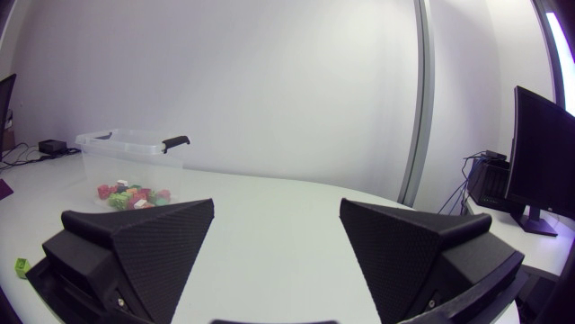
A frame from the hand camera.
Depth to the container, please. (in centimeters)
roughly 30.8 cm
